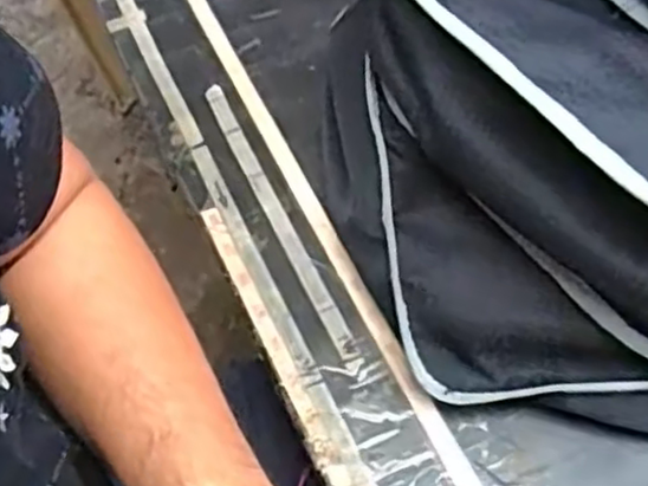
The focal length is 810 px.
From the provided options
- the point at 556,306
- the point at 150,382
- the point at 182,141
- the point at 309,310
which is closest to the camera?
the point at 150,382

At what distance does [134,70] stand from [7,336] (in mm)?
361

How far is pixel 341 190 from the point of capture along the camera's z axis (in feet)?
1.744

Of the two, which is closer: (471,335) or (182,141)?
(471,335)

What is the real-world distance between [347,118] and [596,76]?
0.603 ft

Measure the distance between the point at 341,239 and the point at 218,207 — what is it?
0.089m

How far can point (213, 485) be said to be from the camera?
339mm

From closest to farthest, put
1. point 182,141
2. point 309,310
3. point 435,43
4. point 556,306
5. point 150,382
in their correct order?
1. point 150,382
2. point 435,43
3. point 556,306
4. point 309,310
5. point 182,141

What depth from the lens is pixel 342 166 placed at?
20.95 inches

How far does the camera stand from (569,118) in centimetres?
35.9

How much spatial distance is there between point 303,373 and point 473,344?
0.348 feet

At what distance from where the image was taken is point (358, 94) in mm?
508

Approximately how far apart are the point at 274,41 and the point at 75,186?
0.878 feet

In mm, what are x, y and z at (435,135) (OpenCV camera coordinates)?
(61, -59, 442)

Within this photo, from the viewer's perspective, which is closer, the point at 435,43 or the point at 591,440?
the point at 435,43

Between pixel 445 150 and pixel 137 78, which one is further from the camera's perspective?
pixel 137 78

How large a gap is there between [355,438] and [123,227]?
0.181 metres

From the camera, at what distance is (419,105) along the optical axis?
0.445m

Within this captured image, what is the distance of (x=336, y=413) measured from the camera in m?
0.486

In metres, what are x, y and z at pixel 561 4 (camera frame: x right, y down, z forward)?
(0.125, -0.126, 0.428)

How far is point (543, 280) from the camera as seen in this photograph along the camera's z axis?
454mm

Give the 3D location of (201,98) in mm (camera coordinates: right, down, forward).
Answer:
(-91, -108, 609)

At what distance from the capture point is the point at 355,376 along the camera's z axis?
0.498m
